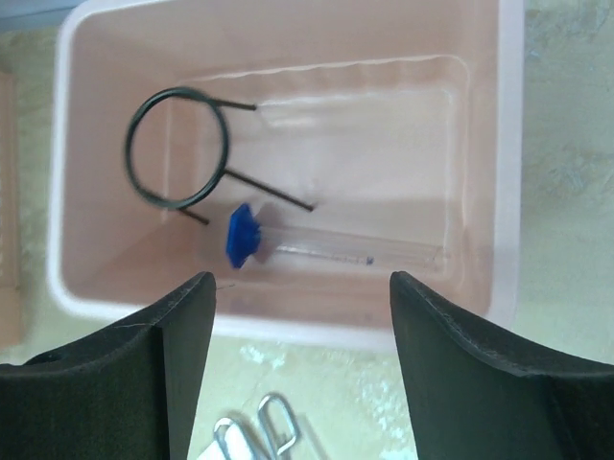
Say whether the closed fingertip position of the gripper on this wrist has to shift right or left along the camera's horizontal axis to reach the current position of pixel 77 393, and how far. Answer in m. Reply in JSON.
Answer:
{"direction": "left", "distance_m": 0.031}

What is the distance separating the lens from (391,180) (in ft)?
1.17

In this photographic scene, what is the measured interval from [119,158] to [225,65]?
0.11m

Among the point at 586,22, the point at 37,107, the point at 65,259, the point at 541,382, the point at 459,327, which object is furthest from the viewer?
the point at 37,107

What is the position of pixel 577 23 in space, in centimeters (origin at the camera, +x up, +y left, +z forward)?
(16.1, -21.0, 32.3)

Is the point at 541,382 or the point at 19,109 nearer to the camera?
the point at 541,382

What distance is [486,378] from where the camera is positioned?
0.228 ft

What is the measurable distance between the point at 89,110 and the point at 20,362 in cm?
34.9

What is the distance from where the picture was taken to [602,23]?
12.52 inches

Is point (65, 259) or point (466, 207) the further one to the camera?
point (466, 207)

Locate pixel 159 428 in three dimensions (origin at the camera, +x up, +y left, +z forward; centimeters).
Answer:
(-4.5, 3.3, 9.2)

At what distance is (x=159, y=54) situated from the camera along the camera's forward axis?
0.32m

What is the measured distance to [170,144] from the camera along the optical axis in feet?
1.24

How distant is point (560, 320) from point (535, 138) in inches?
5.64

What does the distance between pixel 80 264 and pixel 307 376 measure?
21.1 centimetres

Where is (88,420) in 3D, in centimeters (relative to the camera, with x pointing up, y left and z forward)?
(-2.9, 3.3, 6.3)

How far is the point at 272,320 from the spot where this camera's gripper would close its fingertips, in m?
0.09

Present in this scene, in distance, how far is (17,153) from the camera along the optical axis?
48.9 cm

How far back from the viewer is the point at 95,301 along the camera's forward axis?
27.1 cm

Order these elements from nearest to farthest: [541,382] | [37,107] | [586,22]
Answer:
1. [541,382]
2. [586,22]
3. [37,107]

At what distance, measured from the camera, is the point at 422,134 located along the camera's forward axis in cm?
35.0

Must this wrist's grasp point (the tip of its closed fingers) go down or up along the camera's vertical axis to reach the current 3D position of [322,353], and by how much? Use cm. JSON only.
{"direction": "down", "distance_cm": 9.3}

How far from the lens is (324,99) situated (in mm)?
376

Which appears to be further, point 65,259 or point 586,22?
point 586,22

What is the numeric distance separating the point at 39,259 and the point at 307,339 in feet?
1.30

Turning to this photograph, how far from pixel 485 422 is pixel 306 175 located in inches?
12.67

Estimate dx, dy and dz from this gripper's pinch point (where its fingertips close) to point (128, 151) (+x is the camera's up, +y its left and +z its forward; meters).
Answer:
(0.072, 0.122, 0.138)
